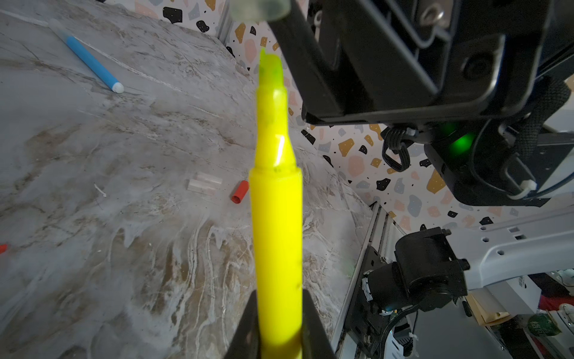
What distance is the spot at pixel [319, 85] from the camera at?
Looks like 8.7 centimetres.
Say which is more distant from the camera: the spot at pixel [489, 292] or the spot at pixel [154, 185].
Probably the spot at pixel [489, 292].
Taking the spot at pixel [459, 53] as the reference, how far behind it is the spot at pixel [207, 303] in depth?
The spot at pixel [207, 303] is farther by 14.7 centimetres.
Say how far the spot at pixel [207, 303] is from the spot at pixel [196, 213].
My estimate is 10.3 centimetres.
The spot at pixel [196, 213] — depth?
Maybe 26.6 centimetres.
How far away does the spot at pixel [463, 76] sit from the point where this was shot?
Maybe 6.8 centimetres.
